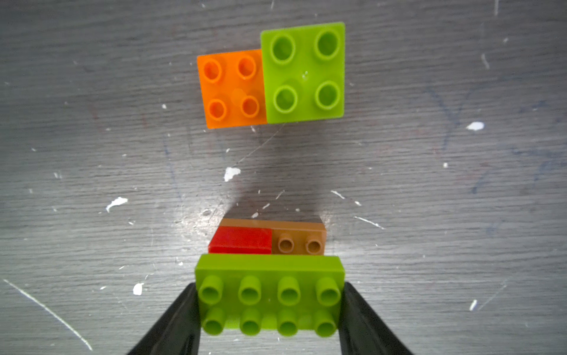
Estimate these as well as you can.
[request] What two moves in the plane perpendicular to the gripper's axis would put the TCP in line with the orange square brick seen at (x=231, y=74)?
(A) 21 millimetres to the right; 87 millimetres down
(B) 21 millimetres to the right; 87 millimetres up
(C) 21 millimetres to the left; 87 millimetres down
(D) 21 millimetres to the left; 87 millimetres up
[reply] D
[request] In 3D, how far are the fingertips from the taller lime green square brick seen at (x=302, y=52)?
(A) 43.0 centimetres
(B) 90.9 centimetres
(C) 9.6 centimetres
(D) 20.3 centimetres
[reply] C
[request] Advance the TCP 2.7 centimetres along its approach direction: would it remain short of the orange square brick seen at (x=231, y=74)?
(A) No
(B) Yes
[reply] B
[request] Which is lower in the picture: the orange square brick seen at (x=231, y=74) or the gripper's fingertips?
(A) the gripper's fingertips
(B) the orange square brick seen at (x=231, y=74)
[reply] A
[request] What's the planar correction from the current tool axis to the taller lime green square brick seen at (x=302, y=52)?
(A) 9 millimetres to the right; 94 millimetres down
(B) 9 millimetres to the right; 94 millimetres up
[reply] B
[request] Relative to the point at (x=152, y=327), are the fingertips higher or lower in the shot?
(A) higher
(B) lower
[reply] A
